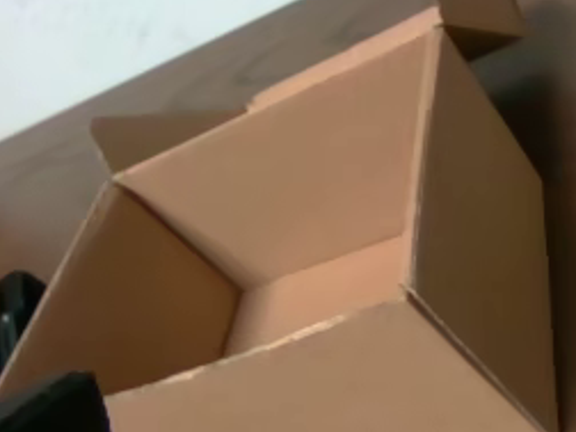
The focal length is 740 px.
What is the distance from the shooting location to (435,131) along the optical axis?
249 millimetres

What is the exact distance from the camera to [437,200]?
0.231 m

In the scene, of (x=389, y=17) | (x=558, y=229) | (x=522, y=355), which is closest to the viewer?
(x=522, y=355)

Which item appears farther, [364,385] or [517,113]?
[517,113]

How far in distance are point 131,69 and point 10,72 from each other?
0.152 meters

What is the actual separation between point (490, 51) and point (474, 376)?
0.613 feet

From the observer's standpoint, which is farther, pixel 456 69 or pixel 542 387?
pixel 456 69

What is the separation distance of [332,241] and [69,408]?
11.75 inches

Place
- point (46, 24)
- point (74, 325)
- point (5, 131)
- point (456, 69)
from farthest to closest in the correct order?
point (5, 131) → point (46, 24) → point (74, 325) → point (456, 69)

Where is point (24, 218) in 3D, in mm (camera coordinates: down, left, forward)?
(0, 238, 756)

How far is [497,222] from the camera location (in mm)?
270

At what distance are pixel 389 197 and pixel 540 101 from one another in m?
0.100

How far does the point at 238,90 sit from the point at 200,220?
0.262m

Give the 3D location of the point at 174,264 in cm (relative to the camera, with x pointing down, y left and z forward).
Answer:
(2.4, 5.5, 40.6)

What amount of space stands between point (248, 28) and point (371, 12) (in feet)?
0.597

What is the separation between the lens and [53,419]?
0.095m

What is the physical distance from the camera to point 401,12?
0.547 meters

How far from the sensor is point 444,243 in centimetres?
22.5

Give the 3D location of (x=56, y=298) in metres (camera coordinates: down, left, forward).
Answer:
(0.034, 0.096, 0.348)

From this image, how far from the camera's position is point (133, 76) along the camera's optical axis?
84.4 centimetres

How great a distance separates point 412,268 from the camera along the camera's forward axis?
0.203 metres

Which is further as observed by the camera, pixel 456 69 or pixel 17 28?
pixel 17 28

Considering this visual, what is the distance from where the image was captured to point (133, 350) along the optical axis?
370mm
